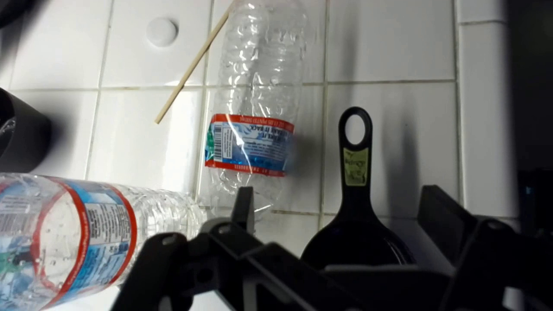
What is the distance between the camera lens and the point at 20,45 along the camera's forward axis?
1.160ft

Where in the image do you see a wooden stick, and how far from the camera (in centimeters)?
(190, 69), 30.5 centimeters

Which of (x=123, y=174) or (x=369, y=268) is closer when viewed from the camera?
(x=369, y=268)

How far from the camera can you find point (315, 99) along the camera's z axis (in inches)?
10.85

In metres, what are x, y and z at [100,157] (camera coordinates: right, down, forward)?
(-0.173, 0.000, 0.309)

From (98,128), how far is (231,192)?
175 millimetres

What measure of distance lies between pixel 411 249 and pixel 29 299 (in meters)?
0.232

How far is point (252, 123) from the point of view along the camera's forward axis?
225 mm

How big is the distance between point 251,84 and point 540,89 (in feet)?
0.716

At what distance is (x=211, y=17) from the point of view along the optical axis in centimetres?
31.1

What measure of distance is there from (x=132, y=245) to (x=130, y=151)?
0.150m

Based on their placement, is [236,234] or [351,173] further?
[351,173]

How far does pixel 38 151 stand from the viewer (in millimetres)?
309

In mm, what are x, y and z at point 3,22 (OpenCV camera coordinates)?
(-299, -147, 345)

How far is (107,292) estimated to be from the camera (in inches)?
10.82

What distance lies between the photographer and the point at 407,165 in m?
0.251

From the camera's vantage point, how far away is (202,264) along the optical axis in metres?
0.112

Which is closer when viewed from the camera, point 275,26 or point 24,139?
point 275,26
